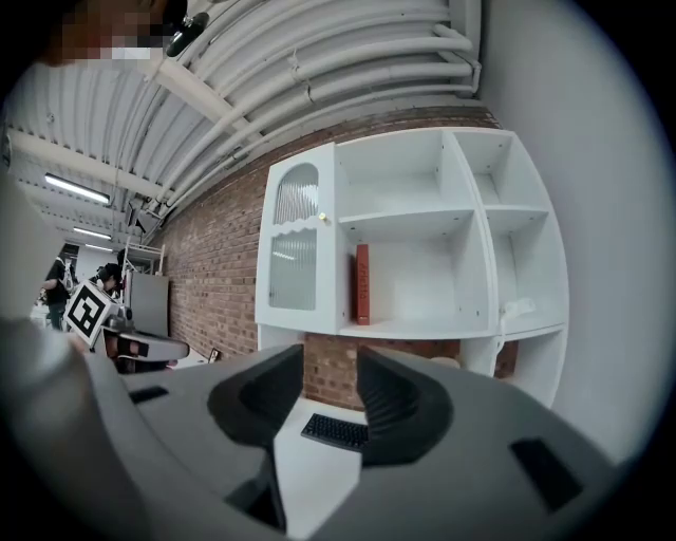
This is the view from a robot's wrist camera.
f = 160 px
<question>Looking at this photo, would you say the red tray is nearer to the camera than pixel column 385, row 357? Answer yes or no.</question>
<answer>not in the image</answer>
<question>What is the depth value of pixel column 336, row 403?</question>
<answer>667 mm</answer>
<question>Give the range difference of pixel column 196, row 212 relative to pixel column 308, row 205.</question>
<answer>990 mm</answer>
